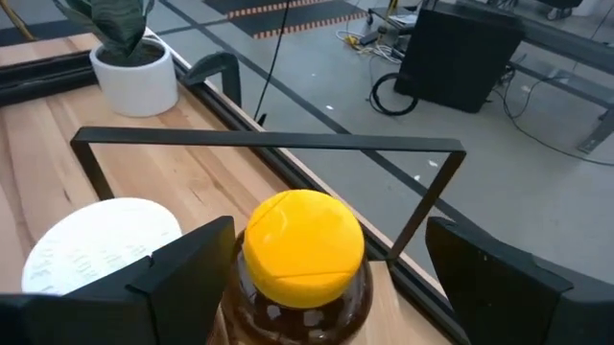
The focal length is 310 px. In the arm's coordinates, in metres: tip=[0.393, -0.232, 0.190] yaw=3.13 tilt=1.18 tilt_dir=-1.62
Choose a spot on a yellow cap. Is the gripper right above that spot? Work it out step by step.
Yellow cap: at (306, 251)
Going straight down, the gripper lands at: (331, 243)
Offset right in the image ≈ -0.010 m
Offset up in the image ≈ -0.004 m
Image right, in the arm's axes = (cos(yaw), sin(yaw)) = (cos(3.13), sin(3.13)) = (-1.000, 0.012)
Image up, in the arm's axes = (-sin(yaw), cos(yaw)) = (-0.012, -1.000)
Move = offset right × image right + offset up × image up = -0.010 × (-1.000, 0.012) + (-0.004) × (-0.012, -1.000) = (0.010, 0.004) m
Target = tip + move = (0.393, -0.232) + (0.010, 0.004) = (0.403, -0.228) m
Length of the move = √(0.010² + 0.004²) = 0.011 m
Lined up (within 0.02 m)? 0.011 < 0.02, so yes
